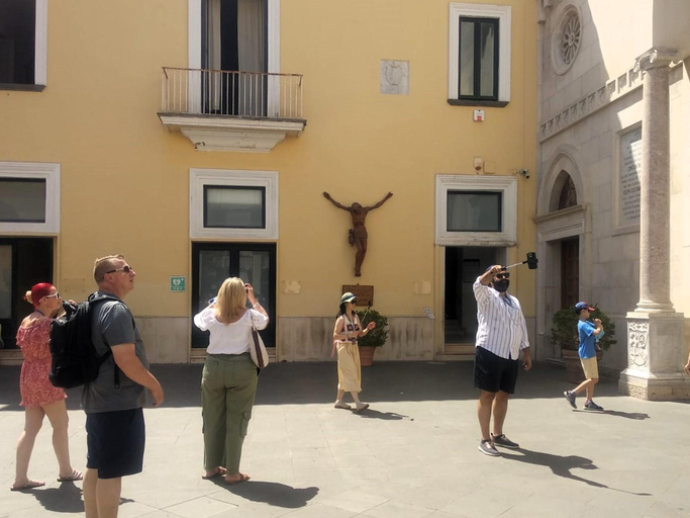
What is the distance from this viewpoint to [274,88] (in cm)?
1352

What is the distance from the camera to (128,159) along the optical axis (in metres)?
13.2

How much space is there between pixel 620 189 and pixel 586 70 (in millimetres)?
2650

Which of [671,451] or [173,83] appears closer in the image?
[671,451]

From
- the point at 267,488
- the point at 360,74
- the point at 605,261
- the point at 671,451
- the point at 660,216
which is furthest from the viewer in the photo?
the point at 360,74

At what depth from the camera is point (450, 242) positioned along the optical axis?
14181 millimetres

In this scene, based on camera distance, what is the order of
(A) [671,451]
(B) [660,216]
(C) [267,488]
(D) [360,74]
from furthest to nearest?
(D) [360,74] → (B) [660,216] → (A) [671,451] → (C) [267,488]

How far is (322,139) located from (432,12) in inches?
144

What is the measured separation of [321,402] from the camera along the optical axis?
9.40 metres

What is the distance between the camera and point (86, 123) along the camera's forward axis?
1315 centimetres

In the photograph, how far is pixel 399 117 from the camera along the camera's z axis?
46.3 feet

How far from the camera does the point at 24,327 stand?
17.6 ft

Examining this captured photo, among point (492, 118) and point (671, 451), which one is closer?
point (671, 451)

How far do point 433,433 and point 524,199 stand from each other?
8335 mm

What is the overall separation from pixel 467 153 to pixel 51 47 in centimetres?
876

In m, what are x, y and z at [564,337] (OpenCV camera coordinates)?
(3.63, 1.30, 10.97)

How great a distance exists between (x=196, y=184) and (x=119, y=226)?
68.0 inches

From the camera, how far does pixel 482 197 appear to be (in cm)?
1451

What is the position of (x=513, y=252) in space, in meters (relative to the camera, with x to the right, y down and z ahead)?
(3.67, -0.14, 14.40)

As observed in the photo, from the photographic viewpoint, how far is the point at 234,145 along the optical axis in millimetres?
13374

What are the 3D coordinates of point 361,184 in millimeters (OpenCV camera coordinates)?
(341, -1564, 13939)

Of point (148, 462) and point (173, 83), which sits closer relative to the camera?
point (148, 462)

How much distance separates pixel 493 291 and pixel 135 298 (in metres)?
8.82
